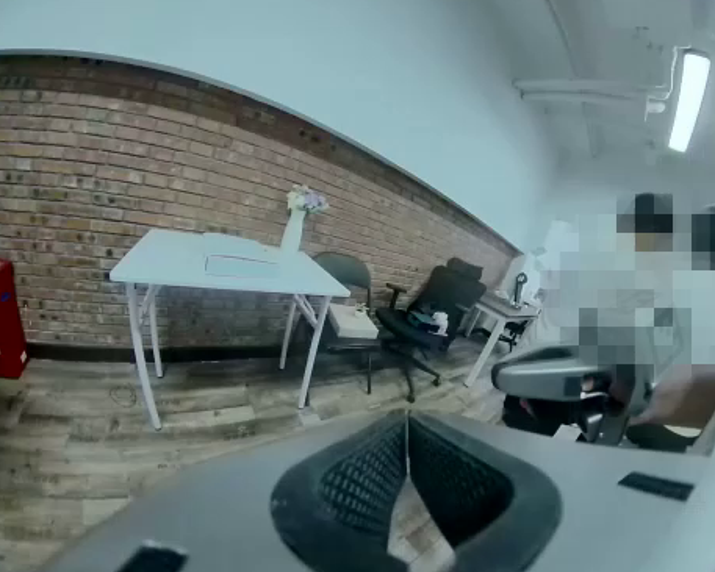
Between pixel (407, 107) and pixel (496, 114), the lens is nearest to pixel (407, 107).
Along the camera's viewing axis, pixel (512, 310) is 1.85 m out.
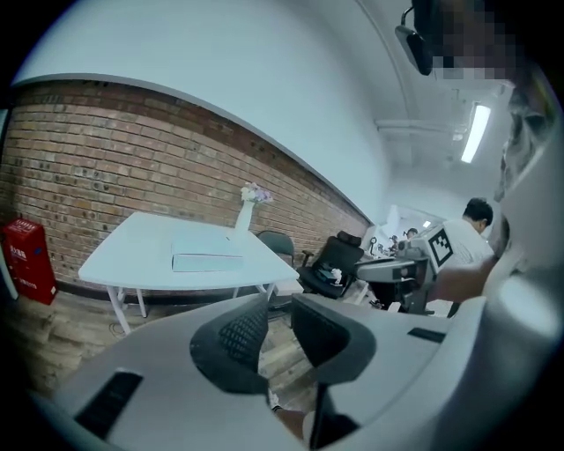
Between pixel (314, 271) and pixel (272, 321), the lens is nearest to pixel (272, 321).
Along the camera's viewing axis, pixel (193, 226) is 0.72 m out.
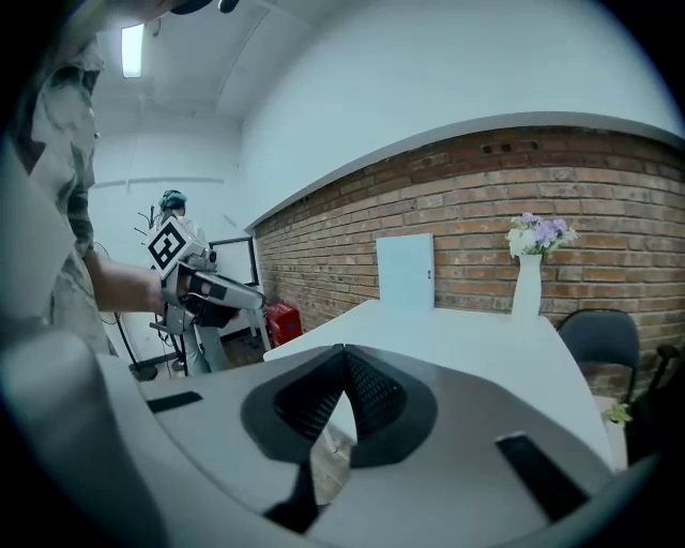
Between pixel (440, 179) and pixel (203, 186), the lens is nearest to pixel (440, 179).
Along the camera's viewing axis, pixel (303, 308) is 1.44 m out.
